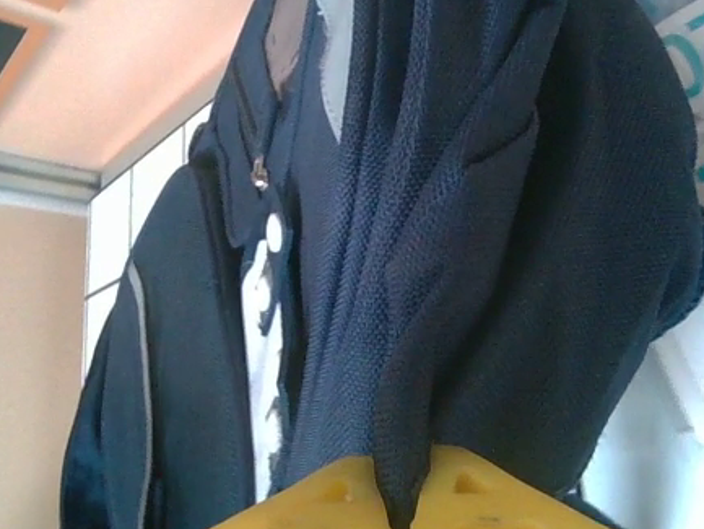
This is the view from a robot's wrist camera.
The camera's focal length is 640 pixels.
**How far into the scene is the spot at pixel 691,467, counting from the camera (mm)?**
197 mm

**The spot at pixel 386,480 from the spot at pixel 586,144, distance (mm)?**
77 mm

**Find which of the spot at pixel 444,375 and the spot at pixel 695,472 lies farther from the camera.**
the spot at pixel 695,472

